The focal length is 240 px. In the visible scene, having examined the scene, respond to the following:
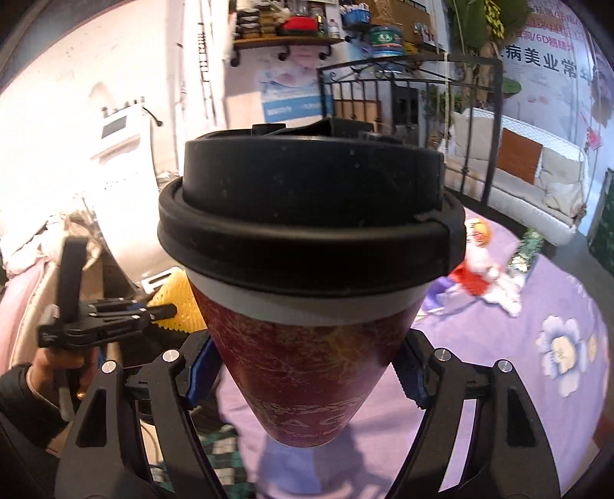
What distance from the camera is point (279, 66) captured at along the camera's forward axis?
121.6 cm

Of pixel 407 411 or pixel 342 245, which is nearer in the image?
pixel 342 245

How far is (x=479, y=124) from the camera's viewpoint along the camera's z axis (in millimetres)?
1247

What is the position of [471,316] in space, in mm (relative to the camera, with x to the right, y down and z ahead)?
(245, 101, 282)

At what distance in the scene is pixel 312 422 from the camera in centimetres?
8.3

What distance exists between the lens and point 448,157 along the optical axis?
134.2 cm

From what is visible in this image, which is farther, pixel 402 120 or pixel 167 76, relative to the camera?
pixel 402 120

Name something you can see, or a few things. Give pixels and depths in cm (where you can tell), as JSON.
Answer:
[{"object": "red paper cup", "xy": [307, 368], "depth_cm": 5.5}, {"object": "black lid", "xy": [307, 214], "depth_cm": 3.9}, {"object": "wall shelf", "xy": [275, 42]}]

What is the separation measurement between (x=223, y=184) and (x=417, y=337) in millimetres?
90

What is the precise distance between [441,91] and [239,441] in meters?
2.73

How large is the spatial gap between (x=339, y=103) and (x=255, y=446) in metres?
1.66

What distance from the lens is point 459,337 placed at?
0.855ft

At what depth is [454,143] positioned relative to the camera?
1.37m

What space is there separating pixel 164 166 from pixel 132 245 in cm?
57.9

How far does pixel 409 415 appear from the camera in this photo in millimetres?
187

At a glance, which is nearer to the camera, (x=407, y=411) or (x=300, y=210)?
(x=300, y=210)

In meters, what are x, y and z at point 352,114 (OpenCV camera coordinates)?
(0.273, -0.828, 1.268)

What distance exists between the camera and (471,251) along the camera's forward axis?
0.930 ft
